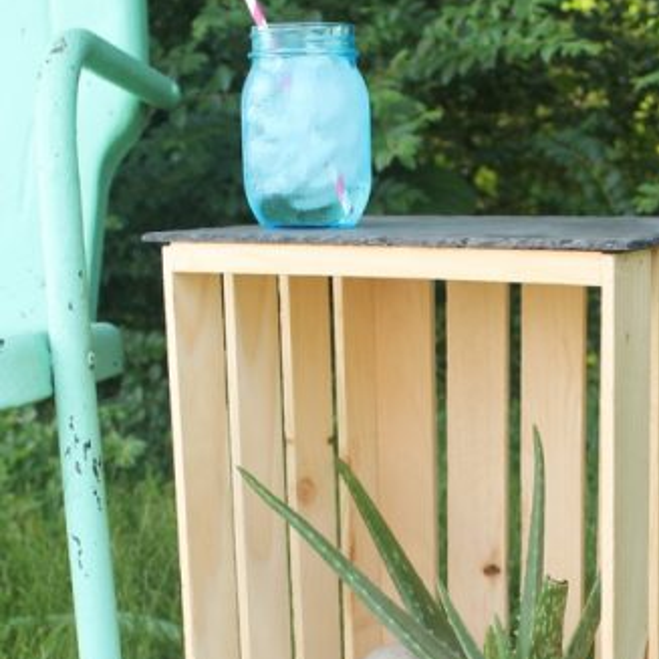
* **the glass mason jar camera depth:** 5.3 feet
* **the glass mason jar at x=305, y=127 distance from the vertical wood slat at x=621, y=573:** 1.2 feet
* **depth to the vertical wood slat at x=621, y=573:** 5.0 feet
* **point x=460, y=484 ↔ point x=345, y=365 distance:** 0.4 feet
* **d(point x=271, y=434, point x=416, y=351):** 0.5 feet
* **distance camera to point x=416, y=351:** 6.1 feet
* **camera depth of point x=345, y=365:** 6.0 feet
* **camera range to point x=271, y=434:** 5.7 feet
